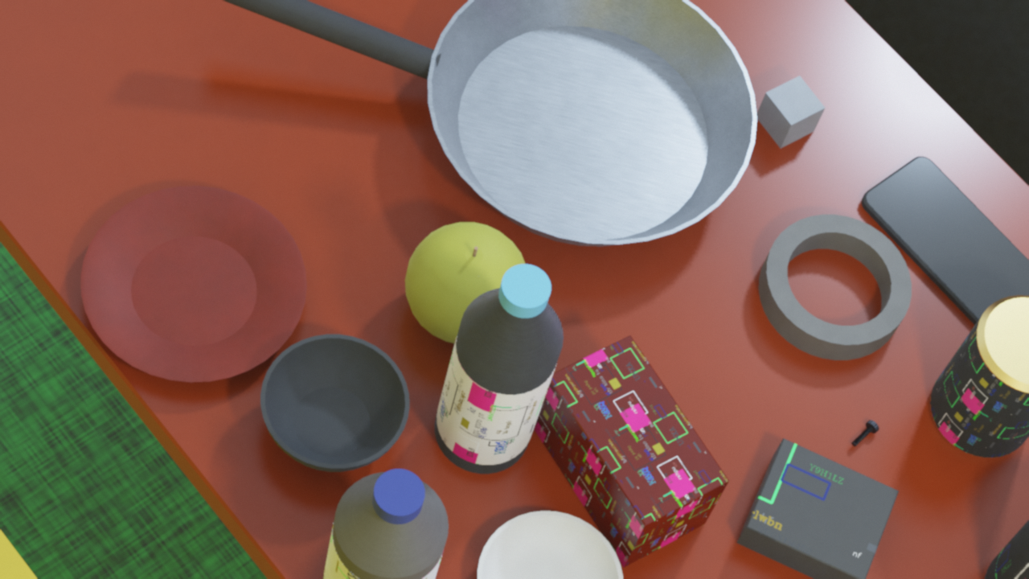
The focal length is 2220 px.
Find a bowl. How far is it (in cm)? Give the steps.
Pixel: (334, 402)
Opposite edges: (283, 351), (385, 453)
Span in pixels = sqrt((385 - 283)^2 + (453 - 351)^2) = 144 px
Real span: about 9.6 cm
Distance = focal length * real span / span in pixels = 2220 * 9.6 / 144 = 148.0 cm
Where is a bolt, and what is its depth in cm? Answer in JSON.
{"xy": [870, 429], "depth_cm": 153.8}
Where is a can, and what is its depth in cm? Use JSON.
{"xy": [988, 383], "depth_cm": 146.9}
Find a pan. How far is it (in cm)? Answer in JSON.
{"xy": [574, 108], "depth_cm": 163.5}
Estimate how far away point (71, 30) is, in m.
1.609
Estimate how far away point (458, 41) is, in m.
1.615
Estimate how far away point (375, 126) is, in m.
1.607
